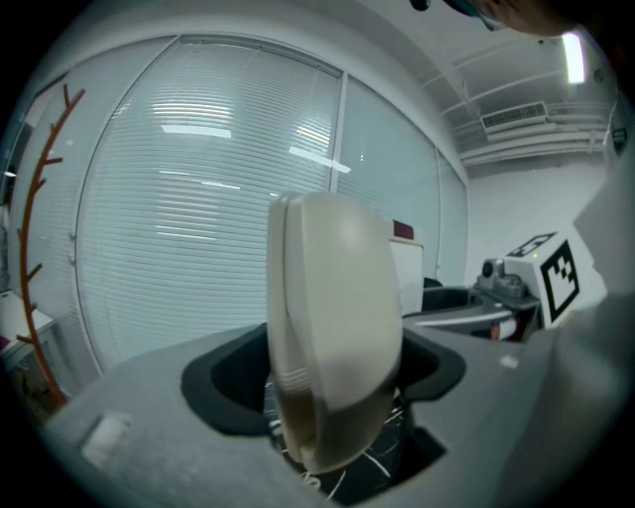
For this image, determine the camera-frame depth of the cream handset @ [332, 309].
About 0.067 m.
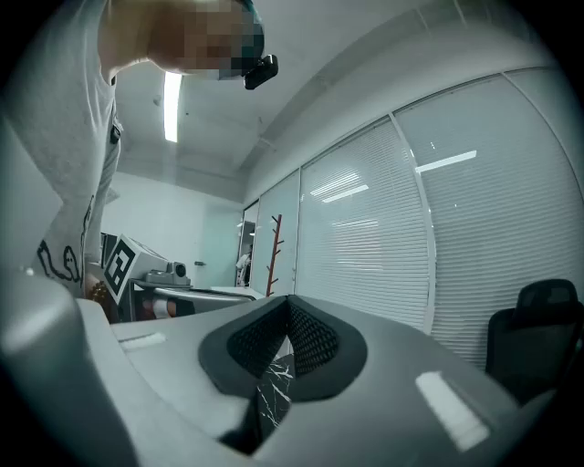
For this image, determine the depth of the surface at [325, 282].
About 1.204 m.
